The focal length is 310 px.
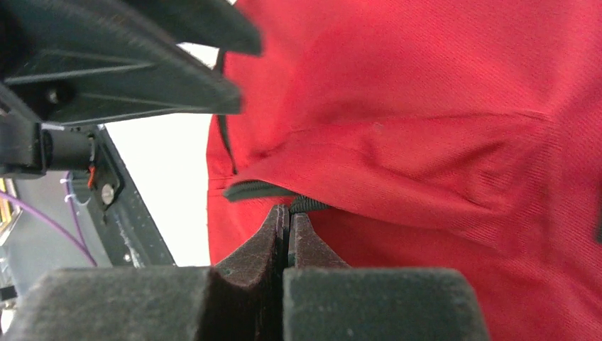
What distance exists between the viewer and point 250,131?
25.5cm

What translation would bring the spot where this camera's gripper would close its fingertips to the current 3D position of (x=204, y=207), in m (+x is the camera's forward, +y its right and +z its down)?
(0.211, -0.110, 0.022)

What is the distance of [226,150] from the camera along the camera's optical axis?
0.917 feet

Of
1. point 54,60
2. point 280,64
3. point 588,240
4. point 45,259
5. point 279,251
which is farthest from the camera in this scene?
point 45,259

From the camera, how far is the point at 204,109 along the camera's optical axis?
0.418 ft

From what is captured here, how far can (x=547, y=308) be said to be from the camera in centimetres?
13.8

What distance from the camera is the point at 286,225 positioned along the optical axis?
0.113 meters

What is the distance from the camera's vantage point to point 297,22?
228 millimetres

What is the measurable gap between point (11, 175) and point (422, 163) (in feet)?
1.621

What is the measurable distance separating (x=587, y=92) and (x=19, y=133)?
544 millimetres

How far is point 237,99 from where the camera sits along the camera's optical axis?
4.85 inches

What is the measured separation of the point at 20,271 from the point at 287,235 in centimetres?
85.3

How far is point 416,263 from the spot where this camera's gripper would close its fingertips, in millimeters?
74

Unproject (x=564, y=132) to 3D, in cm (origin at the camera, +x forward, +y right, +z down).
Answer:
(12.2, 10.5, -1.6)

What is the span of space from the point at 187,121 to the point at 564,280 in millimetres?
369

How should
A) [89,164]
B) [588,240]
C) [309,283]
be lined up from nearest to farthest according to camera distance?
[309,283]
[588,240]
[89,164]

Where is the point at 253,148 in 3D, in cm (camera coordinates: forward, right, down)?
(25.0, -4.0, -2.0)

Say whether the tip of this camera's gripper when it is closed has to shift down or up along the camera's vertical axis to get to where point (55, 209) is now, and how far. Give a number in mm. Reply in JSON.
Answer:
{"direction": "down", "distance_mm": 50}

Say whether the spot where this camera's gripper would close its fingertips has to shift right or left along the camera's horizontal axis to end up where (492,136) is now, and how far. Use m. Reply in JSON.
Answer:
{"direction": "right", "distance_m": 0.084}

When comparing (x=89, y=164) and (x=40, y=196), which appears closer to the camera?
(x=89, y=164)

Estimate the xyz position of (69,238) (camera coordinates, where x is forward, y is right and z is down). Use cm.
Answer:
(54.1, -41.6, 11.7)

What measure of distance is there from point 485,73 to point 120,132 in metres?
0.477

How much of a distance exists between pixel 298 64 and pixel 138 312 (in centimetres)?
21.6

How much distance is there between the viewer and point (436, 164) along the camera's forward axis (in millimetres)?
139

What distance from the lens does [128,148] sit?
44.4 cm

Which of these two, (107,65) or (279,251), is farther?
(107,65)

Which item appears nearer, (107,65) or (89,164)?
(107,65)
